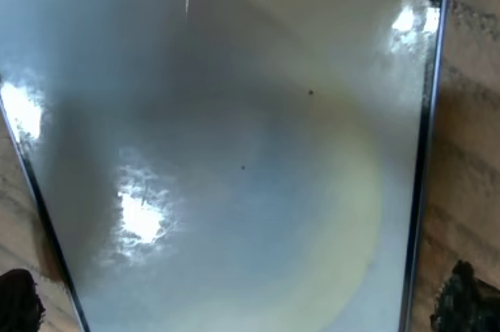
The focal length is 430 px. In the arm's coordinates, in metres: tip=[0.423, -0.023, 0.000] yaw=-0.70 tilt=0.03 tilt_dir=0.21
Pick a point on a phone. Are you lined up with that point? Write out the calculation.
Phone: pixel (211, 38)
Where the gripper would land: (241, 293)
Error right in the image ~ -0.005 m
Error up in the image ~ 0.056 m
Image right, in the arm's axes = (cos(yaw), sin(yaw)) = (cos(-0.70), sin(-0.70)) = (0.765, -0.644)
Image up, in the arm's axes = (-sin(yaw), cos(yaw)) = (0.644, 0.765)
Move = error right * image right + error up * image up = -0.005 * (0.765, -0.644) + 0.056 * (0.644, 0.765) = (0.032, 0.046) m
Target = tip + move = (0.423, -0.023) + (0.032, 0.046) = (0.455, 0.023) m
Length of the move = sqrt(0.032**2 + 0.046**2) = 0.056 m
Lined up (within 0.02 m)? 0.056 >= 0.02, so no
